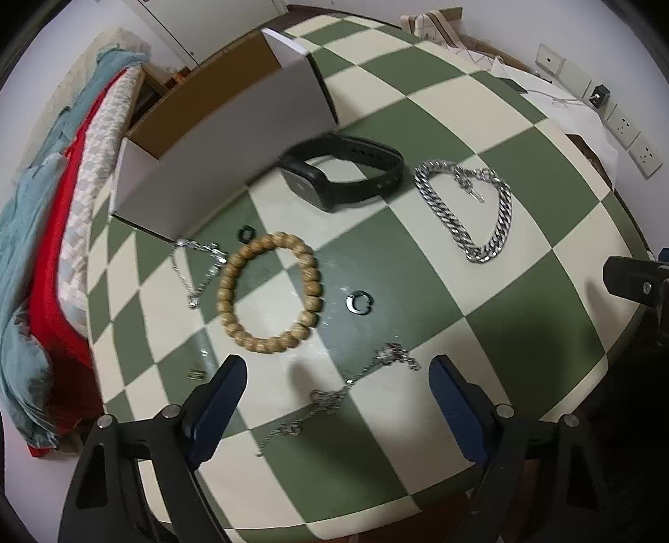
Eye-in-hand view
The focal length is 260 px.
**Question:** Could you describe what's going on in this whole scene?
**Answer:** A gripper with two dark fingers is held over a rounded table with a green and cream checkered pattern. Spread across the table are a beaded bracelet, several silver chains, a small dark ring, a black wristband and an open box. Around the table are red, blue and patterned fabrics on the left and a wall with power sockets on the right.

**Question:** From where this photo was taken, how far away is point (264,499)?
**Answer:** 12.6 cm

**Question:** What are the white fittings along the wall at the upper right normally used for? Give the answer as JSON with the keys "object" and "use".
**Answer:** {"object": "wall power sockets", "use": "plugging in electrical devices to power or charge them"}

**Question:** distance camera the green-and-cream checked table at (376,81)
**Answer:** 19.1 cm

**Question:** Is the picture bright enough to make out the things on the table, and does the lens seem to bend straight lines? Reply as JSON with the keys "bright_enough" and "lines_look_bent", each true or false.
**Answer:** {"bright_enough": true, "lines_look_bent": true}

**Question:** How far does the tiny clasp at (195,373) lie from the point of view of this shot?
**Answer:** 16.4 cm

**Question:** depth from camera for the open white box at (216,146)
**Answer:** 15.0 cm

